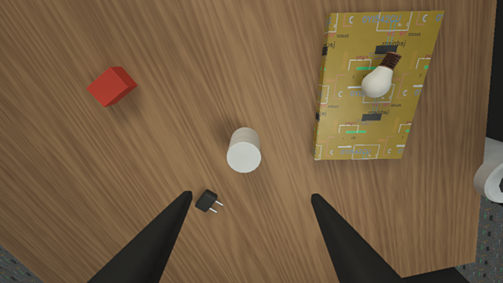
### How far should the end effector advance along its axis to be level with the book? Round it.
Looks like 16 cm.

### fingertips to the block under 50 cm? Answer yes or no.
yes

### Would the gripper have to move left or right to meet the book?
Right, judging by the image.

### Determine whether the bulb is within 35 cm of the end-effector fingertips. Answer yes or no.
yes

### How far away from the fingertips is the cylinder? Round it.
roughly 12 cm

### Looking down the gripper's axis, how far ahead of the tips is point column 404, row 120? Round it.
Close to 16 cm.

